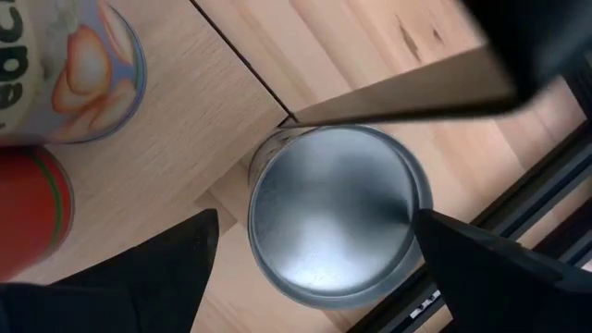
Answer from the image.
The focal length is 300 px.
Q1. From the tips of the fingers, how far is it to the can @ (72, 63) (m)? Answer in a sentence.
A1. The straight-line distance between the gripper tips and the can @ (72, 63) is 0.091 metres.

